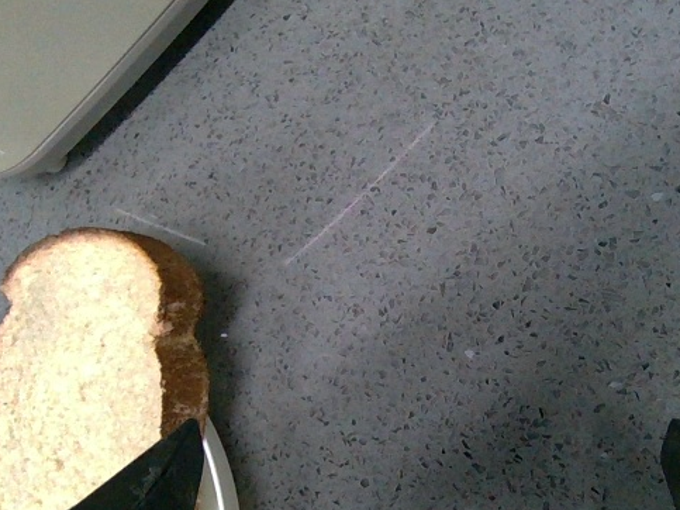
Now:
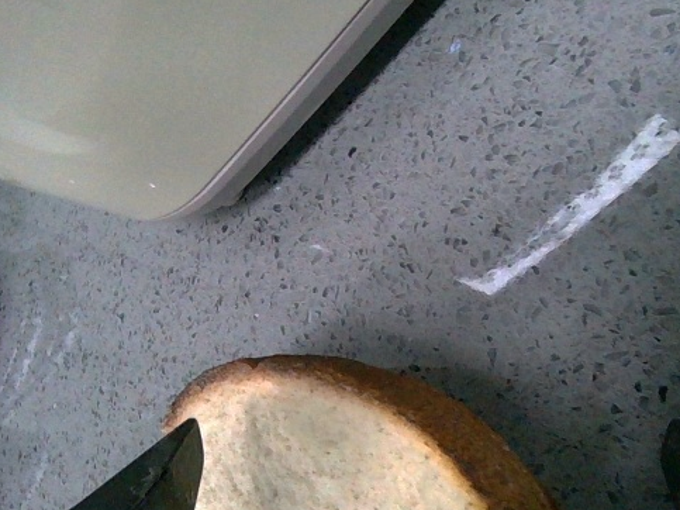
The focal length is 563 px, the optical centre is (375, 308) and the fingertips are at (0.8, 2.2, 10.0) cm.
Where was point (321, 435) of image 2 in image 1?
[91, 264]
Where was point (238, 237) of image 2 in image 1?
[62, 193]
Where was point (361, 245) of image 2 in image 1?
[139, 191]
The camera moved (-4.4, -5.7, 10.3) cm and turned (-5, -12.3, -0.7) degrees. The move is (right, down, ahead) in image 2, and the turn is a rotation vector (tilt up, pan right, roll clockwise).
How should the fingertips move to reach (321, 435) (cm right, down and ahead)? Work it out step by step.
Same point in image 1: (91, 264)
Lens distortion: small
Corrected for the turn = (91, 264) rotated by (5, 12.3, 0.7) degrees = (228, 217)
Shift in y = 217 − 435 = -218 px
Pixels from centre = 217 − 308 = -91 px
Depth = (focal length × move down − pixels from centre × move ahead) ÷ shift = (563 × (-5.7) − (-91) × 10.3) ÷ (-218) = (-3209.1 − (-937.3)) ÷ (-218) = -2271.8 ÷ (-218) = 10.4 cm
Right of the camera = (x − centre x) × depth ÷ focal length = (321 − 375) × 10.4 ÷ 563 = -1.0 cm
Down from the camera = (y − centre y) × depth ÷ focal length = (435 − 308) × 10.4 ÷ 563 = 2.3 cm
Offset = (right, down, depth) − fingertips = (-1.0, 2.3, 10.4) − (0.8, 2.2, 10.0) = (-1.8, 0.1, 0.4) cm
Between the fingers? yes
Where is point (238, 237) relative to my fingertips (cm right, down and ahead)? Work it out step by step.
Same point in image 1: (62, 193)
Lens distortion: small
Corrected for the turn = (62, 193) rotated by (5, 12.3, 0.7) degrees = (202, 150)
Shift in y = 150 − 237 = -87 px
Pixels from centre = 150 − 308 = -158 px
Depth = (focal length × move down − pixels from centre × move ahead) ÷ shift = (563 × (-5.7) − (-158) × 10.3) ÷ (-87) = (-3209.1 − (-1627.4)) ÷ (-87) = -1581.7 ÷ (-87) = 18.2 cm
Right of the camera = (x − centre x) × depth ÷ focal length = (238 − 375) × 18.2 ÷ 563 = -4.4 cm
Down from the camera = (y − centre y) × depth ÷ focal length = (237 − 308) × 18.2 ÷ 563 = -2.3 cm
Offset = (right, down, depth) − fingertips = (-4.4, -2.3, 18.2) − (0.8, 2.2, 10.0) = (-5.2, -4.5, 8.2) cm
Between the fingers? no
